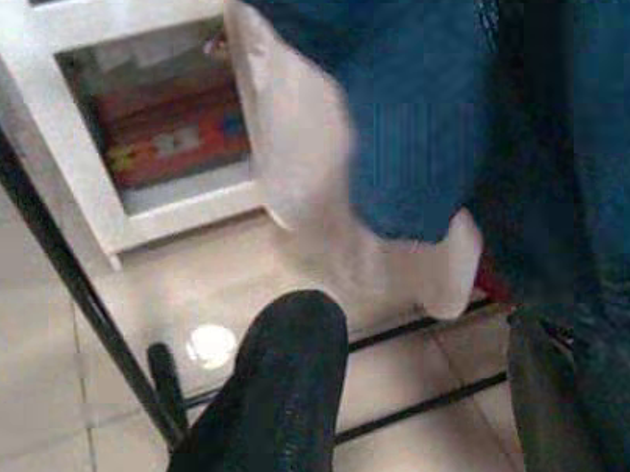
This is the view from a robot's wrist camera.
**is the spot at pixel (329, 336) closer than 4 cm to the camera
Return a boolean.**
False

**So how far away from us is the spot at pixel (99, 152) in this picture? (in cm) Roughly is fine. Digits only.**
96

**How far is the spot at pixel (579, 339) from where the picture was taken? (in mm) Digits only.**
74

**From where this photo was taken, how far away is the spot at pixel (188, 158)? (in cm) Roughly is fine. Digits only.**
110

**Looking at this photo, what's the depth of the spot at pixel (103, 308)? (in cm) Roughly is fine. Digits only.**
59

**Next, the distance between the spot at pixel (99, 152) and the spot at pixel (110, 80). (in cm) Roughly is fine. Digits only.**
10

